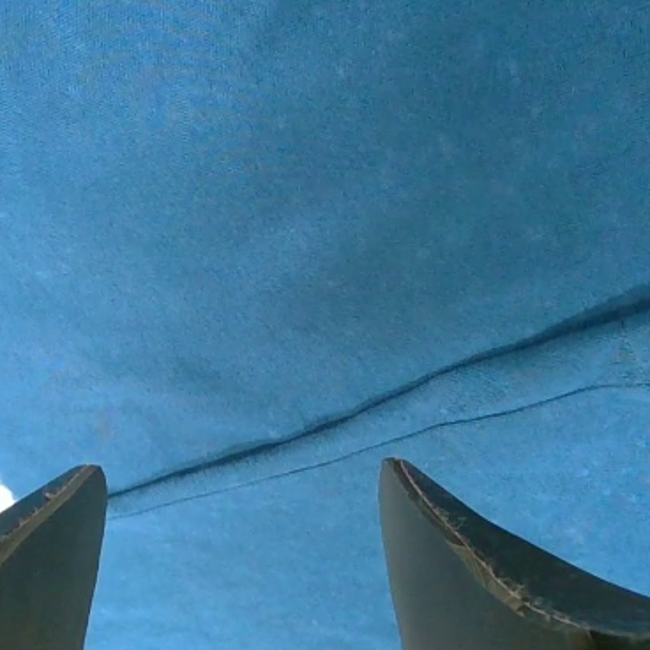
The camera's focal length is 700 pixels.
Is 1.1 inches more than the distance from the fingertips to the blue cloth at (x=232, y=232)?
No.

